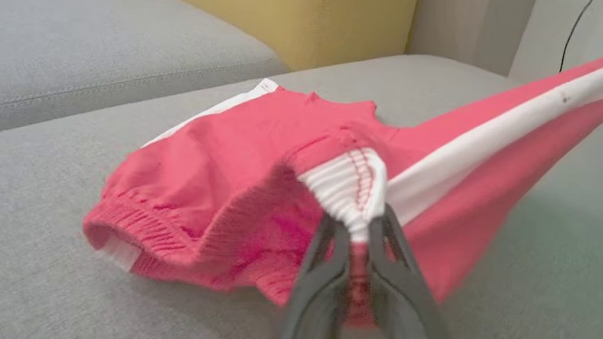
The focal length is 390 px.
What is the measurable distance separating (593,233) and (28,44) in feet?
2.40

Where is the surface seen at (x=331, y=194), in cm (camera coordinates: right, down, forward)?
(0.8, 0.6, 9.4)

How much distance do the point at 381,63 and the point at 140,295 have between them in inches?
21.26

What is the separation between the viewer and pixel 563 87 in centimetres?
16.2

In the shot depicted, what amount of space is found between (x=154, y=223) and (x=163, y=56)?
50.3 centimetres

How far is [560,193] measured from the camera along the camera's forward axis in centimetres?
34.7

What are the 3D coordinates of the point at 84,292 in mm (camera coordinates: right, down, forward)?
(-113, 65, 215)

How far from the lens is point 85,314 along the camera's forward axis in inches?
8.03

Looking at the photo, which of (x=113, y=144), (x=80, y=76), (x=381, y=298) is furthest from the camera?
(x=80, y=76)

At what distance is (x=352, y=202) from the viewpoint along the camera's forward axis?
0.303ft

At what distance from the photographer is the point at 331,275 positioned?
0.08 metres

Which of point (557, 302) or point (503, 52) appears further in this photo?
point (503, 52)

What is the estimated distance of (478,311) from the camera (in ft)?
0.75

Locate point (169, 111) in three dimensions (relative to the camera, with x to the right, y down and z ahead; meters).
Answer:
(-0.128, -0.058, 0.401)

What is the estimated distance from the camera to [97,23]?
2.185 ft

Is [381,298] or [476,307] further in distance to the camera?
[476,307]

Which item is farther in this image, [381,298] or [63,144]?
[63,144]

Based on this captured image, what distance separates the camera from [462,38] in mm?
822

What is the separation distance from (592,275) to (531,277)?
0.07m

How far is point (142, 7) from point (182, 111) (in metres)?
0.52

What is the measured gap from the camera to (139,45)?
0.63 m

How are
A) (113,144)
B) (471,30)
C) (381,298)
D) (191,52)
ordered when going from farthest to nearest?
(471,30) → (191,52) → (113,144) → (381,298)

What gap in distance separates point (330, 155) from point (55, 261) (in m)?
0.20
